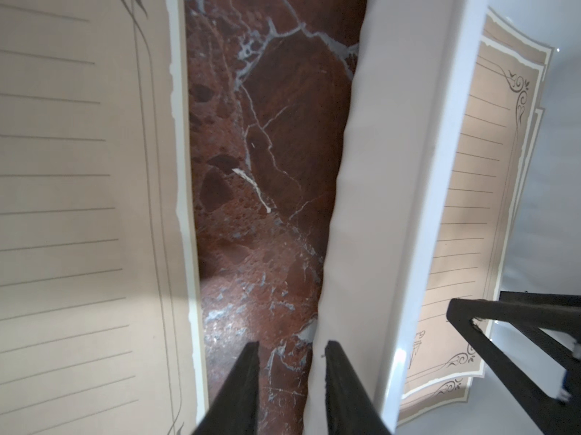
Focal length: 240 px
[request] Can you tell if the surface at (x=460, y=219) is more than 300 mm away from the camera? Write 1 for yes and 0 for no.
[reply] 0
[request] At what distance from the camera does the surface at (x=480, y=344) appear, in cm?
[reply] Roughly 15.2 cm.
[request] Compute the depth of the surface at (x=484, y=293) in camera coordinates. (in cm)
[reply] Roughly 22.1 cm.
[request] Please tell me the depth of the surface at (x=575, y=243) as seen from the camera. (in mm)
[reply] Roughly 200 mm.
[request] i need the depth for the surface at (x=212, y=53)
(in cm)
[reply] Roughly 10.0 cm.
